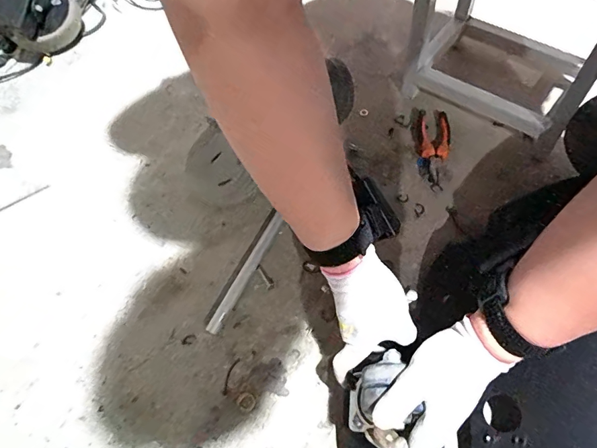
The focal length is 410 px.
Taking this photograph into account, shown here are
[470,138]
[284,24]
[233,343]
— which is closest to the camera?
[284,24]

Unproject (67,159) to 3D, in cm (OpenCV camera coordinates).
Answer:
(-39.9, -11.0, 74.8)

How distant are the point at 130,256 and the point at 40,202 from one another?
0.634 feet

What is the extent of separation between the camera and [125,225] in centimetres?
66.2

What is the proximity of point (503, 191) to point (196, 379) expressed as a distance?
1.731ft

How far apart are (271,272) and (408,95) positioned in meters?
0.42

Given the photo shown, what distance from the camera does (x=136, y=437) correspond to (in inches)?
19.77

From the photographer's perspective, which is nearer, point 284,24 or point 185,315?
point 284,24

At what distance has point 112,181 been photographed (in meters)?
0.71

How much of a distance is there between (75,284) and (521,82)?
0.84 m

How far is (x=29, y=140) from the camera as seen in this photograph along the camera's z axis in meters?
0.77

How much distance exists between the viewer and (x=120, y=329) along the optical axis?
1.885ft

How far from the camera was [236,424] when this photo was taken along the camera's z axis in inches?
19.57

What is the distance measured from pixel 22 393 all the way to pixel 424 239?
586 millimetres

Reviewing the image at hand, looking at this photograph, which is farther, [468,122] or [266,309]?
[468,122]

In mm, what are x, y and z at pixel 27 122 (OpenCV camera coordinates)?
(-492, -183, 796)

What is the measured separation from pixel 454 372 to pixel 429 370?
0.84 inches

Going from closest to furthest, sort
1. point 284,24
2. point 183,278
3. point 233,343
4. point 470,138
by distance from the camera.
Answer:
1. point 284,24
2. point 233,343
3. point 183,278
4. point 470,138

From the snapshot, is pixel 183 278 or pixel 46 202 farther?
pixel 46 202

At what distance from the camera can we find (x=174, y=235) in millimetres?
648

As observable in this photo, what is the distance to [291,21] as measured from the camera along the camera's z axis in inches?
11.23

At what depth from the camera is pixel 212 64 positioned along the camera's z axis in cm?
28.2

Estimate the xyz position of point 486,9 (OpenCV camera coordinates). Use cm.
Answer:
(34.1, -38.6, 74.1)
